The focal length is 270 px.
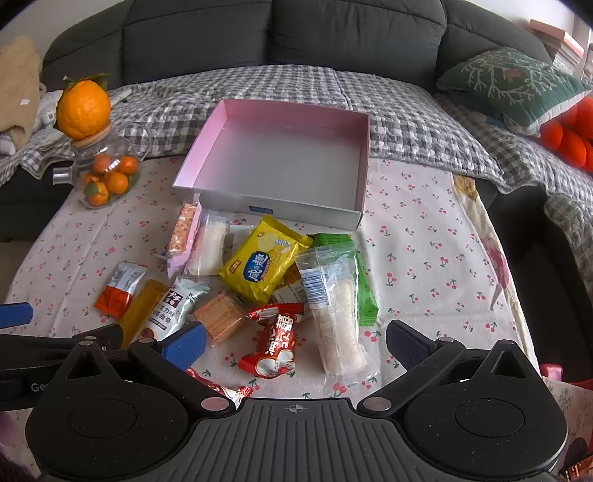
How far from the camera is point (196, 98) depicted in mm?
523

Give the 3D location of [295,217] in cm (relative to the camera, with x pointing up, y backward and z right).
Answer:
(4.9, -35.3, -0.2)

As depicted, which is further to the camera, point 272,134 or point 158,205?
point 272,134

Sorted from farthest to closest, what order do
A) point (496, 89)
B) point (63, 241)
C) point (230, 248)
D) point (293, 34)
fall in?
point (293, 34) → point (496, 89) → point (63, 241) → point (230, 248)

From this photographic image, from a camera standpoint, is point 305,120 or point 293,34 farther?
point 293,34

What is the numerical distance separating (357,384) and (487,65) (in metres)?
0.874

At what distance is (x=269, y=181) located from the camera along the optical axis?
1.271ft

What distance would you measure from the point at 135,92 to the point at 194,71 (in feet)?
0.698

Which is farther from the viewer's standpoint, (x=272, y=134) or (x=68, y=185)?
(x=68, y=185)

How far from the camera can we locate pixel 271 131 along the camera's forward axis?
1.430 feet

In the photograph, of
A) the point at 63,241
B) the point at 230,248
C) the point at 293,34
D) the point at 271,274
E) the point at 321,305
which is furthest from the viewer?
the point at 293,34

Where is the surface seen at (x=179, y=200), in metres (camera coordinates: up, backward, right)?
(0.087, -0.399, -0.183)

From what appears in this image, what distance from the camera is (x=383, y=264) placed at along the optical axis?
1.051 feet

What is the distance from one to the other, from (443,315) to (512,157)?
1.505 feet

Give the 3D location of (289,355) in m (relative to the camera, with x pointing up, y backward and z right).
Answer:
(-0.089, -0.237, -0.006)

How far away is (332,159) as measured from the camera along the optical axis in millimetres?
407

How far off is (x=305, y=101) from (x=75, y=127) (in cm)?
41.5

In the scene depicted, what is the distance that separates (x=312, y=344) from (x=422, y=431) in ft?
0.709

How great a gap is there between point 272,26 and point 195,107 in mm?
555

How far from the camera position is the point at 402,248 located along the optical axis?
33.8cm

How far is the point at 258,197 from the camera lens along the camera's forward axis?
0.333 m

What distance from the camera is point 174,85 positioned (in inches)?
27.00

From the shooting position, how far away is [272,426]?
0.165 ft
